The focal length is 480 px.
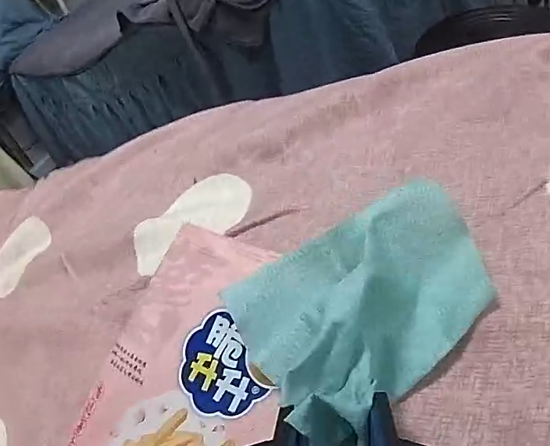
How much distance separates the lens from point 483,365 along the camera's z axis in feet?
0.39

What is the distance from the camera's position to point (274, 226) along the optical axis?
20.5 centimetres

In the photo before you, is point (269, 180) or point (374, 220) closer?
point (374, 220)

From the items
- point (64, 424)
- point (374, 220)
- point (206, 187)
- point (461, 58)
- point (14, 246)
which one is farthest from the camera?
point (14, 246)

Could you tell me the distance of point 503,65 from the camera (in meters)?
0.20

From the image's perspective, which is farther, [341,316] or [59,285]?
[59,285]

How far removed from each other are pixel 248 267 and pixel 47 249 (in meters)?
0.22

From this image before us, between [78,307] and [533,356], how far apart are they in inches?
8.87

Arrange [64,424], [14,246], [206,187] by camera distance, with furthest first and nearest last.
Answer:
[14,246], [206,187], [64,424]

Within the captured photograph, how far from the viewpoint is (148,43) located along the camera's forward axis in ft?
2.65

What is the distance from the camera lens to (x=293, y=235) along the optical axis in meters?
0.19

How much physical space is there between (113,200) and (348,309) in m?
0.23

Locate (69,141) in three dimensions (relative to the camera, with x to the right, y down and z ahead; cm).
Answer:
(-73.7, -30.9, 160.6)

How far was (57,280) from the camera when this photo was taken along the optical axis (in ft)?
0.94

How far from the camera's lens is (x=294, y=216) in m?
0.20

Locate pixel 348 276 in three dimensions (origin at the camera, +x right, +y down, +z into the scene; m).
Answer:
(0.020, 0.015, 0.130)

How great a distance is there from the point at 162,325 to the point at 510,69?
18.5 cm

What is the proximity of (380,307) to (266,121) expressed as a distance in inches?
6.71

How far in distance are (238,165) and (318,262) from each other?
0.13 m

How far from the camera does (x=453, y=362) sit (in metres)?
0.12

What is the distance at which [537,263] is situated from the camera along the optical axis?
0.13 metres

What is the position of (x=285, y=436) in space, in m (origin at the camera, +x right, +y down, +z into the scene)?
(0.002, 0.045, 0.096)

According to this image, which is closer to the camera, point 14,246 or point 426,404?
point 426,404
